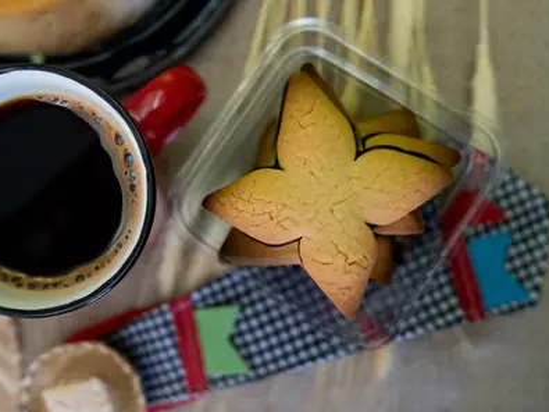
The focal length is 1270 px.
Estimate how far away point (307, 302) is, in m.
0.504
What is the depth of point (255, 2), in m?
0.503
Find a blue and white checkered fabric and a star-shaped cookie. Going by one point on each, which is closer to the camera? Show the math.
Blue and white checkered fabric: pixel (317, 325), depth ≈ 50.4 cm
Star-shaped cookie: pixel (327, 194), depth ≈ 45.3 cm
Compare the depths: 45.3 < 50.4
Closer to the camera: star-shaped cookie
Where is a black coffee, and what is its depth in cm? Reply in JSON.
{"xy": [36, 189], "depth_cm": 47.0}
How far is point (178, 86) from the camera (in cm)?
44.7
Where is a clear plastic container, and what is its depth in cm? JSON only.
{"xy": [373, 102], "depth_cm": 50.1}
